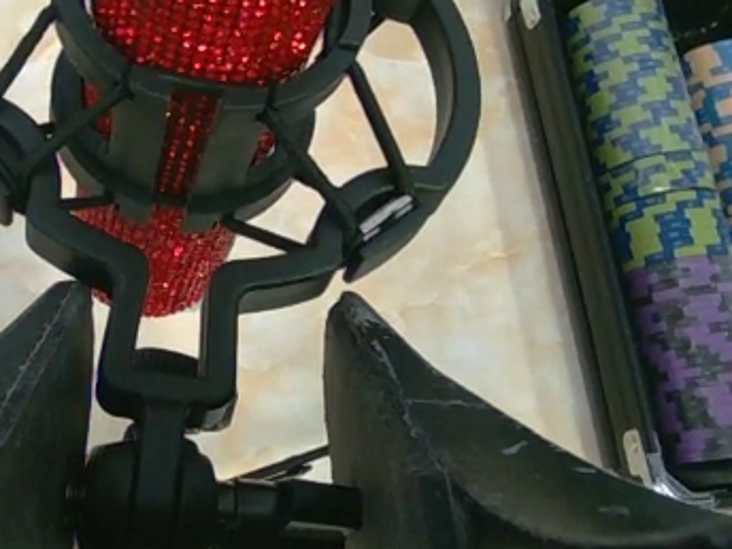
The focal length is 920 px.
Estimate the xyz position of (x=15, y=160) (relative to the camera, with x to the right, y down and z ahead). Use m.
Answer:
(-0.054, -0.017, 0.134)

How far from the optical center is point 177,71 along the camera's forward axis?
12.7 cm

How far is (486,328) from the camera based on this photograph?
35.8cm

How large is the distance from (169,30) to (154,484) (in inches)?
2.37

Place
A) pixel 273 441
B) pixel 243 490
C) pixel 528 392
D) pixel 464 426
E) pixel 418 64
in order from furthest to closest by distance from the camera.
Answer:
pixel 418 64
pixel 528 392
pixel 273 441
pixel 243 490
pixel 464 426

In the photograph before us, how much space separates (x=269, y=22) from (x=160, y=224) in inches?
1.86

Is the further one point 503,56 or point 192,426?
point 503,56

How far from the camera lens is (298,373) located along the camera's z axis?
0.330 m

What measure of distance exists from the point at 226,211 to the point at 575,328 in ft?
0.782

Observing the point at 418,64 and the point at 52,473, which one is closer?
the point at 52,473

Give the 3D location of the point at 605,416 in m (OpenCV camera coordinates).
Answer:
(0.082, 0.049, 0.350)

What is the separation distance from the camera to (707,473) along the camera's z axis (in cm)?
32.3

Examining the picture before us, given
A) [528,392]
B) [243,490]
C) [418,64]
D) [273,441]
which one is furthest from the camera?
[418,64]

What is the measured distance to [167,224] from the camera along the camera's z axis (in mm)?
155

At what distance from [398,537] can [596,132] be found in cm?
28.5

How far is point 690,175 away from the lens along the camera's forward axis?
0.345 meters

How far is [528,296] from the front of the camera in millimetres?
367

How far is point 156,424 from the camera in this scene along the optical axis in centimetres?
11.8

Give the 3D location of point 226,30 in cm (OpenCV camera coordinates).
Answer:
(-1.9, -3.3, 12.2)

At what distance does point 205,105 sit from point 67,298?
0.117 feet

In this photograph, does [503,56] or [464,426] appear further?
[503,56]

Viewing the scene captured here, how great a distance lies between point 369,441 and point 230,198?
0.166ft

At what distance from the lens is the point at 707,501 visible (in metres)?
0.323
